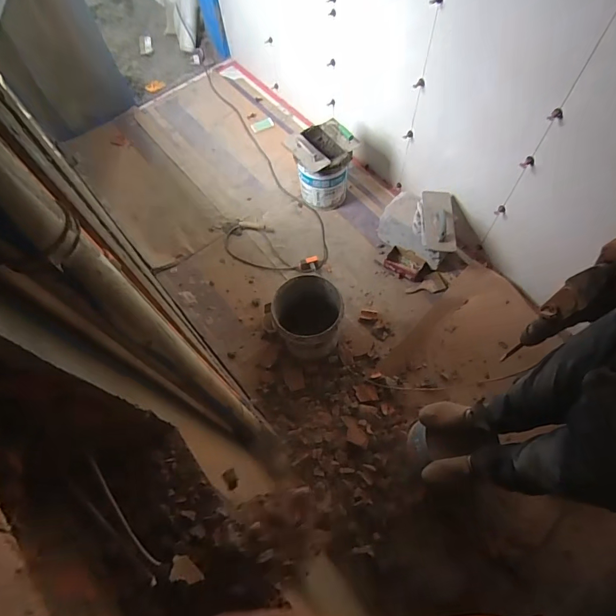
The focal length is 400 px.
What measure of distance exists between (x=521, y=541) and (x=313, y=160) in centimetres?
187.7

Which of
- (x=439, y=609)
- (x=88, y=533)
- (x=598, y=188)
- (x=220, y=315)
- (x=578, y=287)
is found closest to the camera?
(x=88, y=533)

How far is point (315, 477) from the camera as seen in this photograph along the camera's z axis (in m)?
1.54

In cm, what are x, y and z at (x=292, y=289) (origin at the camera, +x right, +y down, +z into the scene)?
(-6.9, -8.2, 172.1)

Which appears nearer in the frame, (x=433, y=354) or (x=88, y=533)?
(x=88, y=533)

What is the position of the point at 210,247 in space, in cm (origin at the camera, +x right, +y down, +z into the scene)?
(-54.5, -34.1, 224.0)

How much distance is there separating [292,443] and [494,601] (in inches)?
36.09

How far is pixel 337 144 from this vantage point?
2110 mm

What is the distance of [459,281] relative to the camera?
208.7cm

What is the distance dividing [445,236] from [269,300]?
3.096 feet

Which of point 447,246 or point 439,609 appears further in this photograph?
point 447,246

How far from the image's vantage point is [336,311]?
1756 millimetres

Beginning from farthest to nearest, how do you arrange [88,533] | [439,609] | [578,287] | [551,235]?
[551,235] > [439,609] > [578,287] > [88,533]

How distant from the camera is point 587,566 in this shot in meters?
1.45

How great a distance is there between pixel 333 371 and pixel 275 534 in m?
1.25

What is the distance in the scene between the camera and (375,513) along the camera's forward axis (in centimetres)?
151.9

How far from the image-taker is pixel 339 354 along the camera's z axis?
6.265 feet

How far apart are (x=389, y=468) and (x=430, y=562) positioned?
13.94 inches

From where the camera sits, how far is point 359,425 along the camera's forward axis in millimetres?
1696

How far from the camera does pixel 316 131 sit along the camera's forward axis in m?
2.16

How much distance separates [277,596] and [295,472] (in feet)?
3.25

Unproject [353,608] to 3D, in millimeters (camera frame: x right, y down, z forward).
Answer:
(155, 1031, 1348)

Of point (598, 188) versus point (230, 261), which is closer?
point (598, 188)
